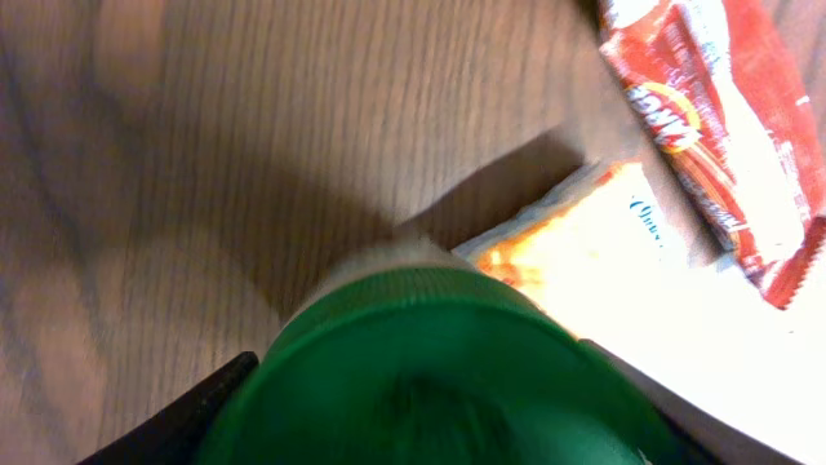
What's the depth to the packet at (x=695, y=53)?
a) 0.155 metres b) 0.085 metres
a) 0.155 metres
To get my fingers lined up with the packet at (x=695, y=53), which way and how far do I move sideways?
a) right 0.106 metres b) left 0.106 metres
a) right 0.106 metres
Horizontal and vertical move so the jaws point at the green-lidded container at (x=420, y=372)? (Unit: m)
Right 0.002 metres / up 0.019 metres
Give the depth of the green-lidded container relative to the camera.
a) 0.071 metres b) 0.045 metres
a) 0.071 metres
wrist cam says up or down from the tool axis for the packet at (x=695, y=53)?
a) down b) up
b) up
